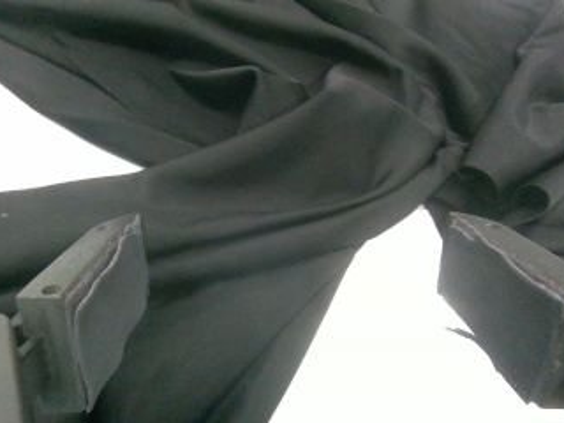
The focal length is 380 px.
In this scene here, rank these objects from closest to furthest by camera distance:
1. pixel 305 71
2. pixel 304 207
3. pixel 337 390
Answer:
pixel 337 390, pixel 304 207, pixel 305 71

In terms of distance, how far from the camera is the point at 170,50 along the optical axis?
0.522 ft

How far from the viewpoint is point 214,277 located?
0.121 meters

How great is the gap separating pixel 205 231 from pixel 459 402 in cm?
10.1

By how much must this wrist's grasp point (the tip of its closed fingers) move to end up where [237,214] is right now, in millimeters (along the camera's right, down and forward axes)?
(-17, -7, 19)

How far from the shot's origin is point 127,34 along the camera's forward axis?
154 millimetres

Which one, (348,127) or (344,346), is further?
(348,127)

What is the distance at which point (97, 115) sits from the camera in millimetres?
150

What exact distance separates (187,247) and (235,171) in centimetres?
3.9

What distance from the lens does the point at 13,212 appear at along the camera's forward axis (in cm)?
10.5

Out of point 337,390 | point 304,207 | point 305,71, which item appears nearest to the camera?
point 337,390

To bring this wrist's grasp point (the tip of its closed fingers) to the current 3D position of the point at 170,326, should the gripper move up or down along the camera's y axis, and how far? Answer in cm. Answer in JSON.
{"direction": "down", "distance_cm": 2.3}

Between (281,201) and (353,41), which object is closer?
(281,201)

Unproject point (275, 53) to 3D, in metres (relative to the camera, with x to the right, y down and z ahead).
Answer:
(-0.004, -0.079, 0.193)

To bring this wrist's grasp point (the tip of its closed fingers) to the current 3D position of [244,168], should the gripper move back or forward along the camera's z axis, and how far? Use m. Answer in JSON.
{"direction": "forward", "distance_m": 0.026}

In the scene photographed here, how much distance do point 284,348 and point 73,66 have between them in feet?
0.453

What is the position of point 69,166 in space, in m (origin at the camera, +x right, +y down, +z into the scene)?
(-0.079, -0.017, 0.137)

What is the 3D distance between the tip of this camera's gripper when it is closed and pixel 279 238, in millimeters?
21

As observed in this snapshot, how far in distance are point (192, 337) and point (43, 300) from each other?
0.058 meters

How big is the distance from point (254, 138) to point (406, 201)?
6.6 centimetres

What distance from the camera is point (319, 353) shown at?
0.126 m

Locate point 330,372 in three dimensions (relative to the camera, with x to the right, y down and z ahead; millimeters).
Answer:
(15, 52, 124)

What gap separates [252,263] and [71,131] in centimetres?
8.9

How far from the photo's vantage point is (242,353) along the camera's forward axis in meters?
0.118

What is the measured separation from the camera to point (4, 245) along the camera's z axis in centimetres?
9.8

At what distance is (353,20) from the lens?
0.211 metres

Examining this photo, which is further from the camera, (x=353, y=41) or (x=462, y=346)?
(x=353, y=41)
